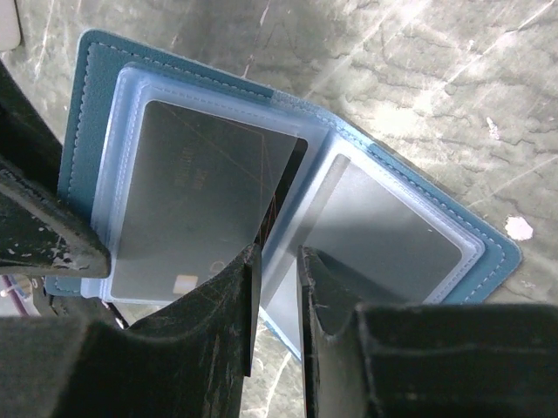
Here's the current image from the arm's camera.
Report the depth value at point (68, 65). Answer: 0.255m
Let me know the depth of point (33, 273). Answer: 0.132m
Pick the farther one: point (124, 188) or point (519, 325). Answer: Point (124, 188)
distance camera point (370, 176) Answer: 0.128m
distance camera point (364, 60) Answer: 0.125m
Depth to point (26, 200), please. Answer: 0.117m
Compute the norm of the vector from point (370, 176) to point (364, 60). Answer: 0.039m
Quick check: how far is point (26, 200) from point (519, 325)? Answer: 0.130m
